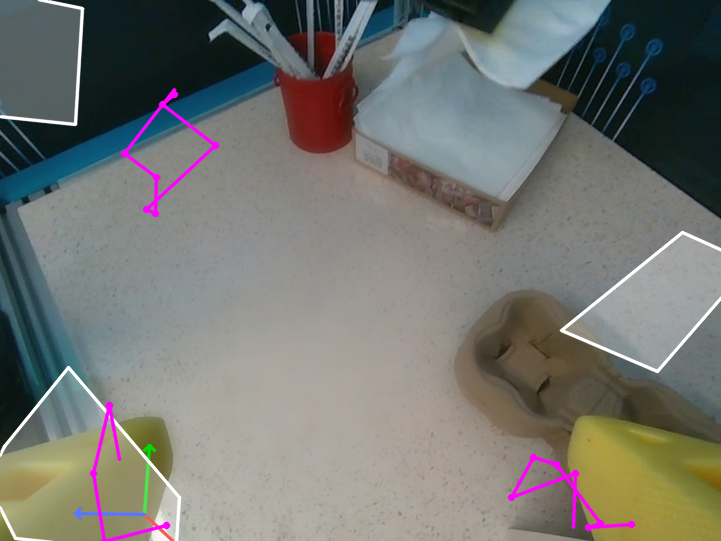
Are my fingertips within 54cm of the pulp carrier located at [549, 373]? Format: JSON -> {"result": true}
